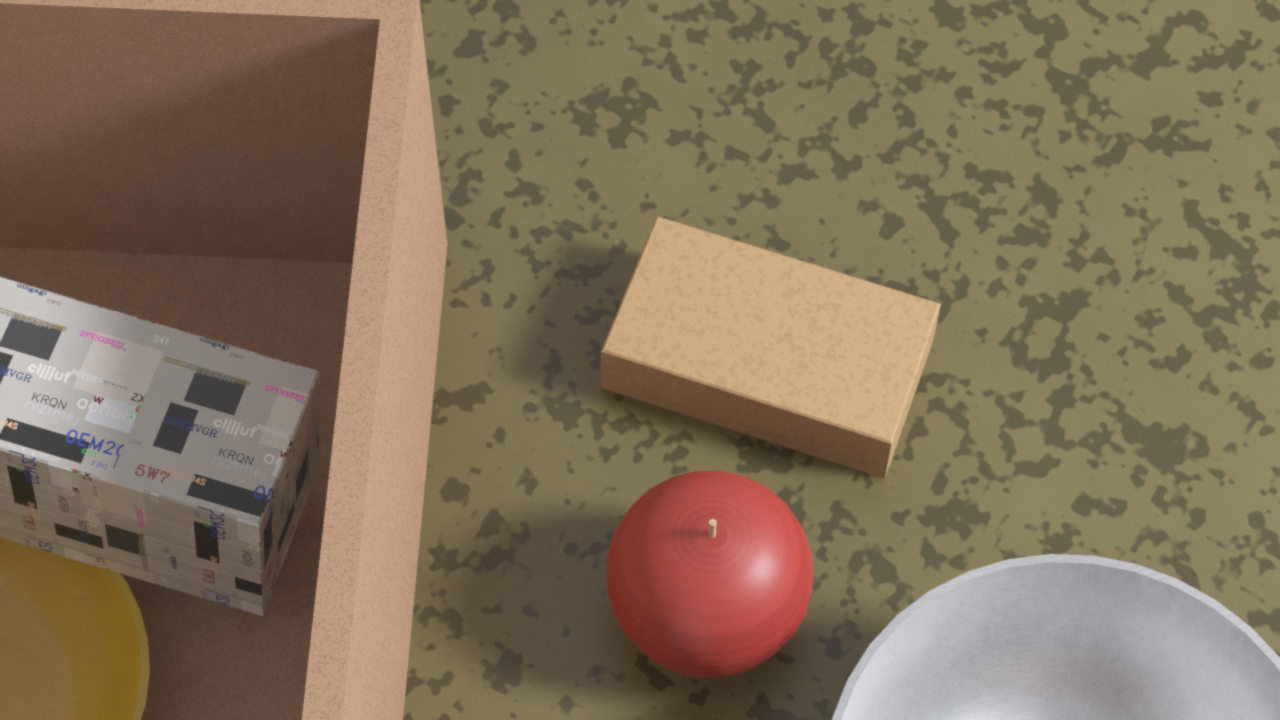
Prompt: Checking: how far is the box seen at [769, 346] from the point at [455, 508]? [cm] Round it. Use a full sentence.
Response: From the box seen at [769, 346] to the point at [455, 508] it is 13 cm.

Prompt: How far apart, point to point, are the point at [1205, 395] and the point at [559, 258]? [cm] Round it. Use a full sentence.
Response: Measured in 3D, the distance from the point at [1205, 395] to the point at [559, 258] is 25 cm.

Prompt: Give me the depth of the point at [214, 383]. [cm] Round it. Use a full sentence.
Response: Relative to the camera, the point at [214, 383] sits at a depth of 94 cm.

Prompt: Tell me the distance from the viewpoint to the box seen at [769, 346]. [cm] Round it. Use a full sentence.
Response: From the viewpoint of this photo, the box seen at [769, 346] is 103 cm away.

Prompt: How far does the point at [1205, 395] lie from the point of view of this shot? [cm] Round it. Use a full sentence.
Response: Relative to the camera, the point at [1205, 395] sits at a depth of 105 cm.

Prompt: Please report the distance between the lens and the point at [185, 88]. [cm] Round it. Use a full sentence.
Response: The point at [185, 88] lies at roughly 97 cm from the camera.

